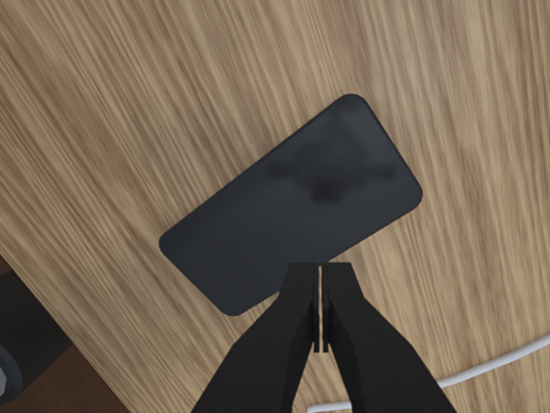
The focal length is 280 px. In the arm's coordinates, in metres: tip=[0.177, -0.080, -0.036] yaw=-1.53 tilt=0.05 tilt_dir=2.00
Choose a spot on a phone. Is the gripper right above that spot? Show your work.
Phone: pixel (295, 207)
Going straight down, the gripper lands at: (324, 222)
Gap right in the picture ≈ -0.017 m
Gap up in the picture ≈ 0.009 m
Picture right, in the arm's axes = (cos(yaw), sin(yaw)) = (cos(-1.53), sin(-1.53)) = (0.041, -0.999)
Picture up, in the arm's axes = (-sin(yaw), cos(yaw)) = (0.999, 0.041)
Move = gap right × picture right + gap up × picture up = -0.017 × (0.041, -0.999) + 0.009 × (0.999, 0.041) = (0.008, 0.017) m
New position = tip + move = (0.177, -0.080) + (0.008, 0.017) = (0.185, -0.063) m
Distance to move = √(0.008² + 0.017²) = 0.019 m
Lined up (within 0.02 m)? 0.019 < 0.02, so yes
